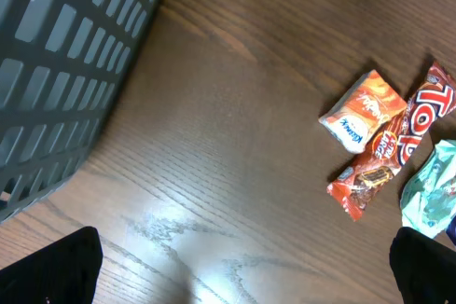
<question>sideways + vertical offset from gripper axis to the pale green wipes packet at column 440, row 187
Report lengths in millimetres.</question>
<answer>200 to the right / 109 down</answer>
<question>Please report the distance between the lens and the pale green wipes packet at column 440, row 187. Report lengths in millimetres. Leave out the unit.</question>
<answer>305</answer>
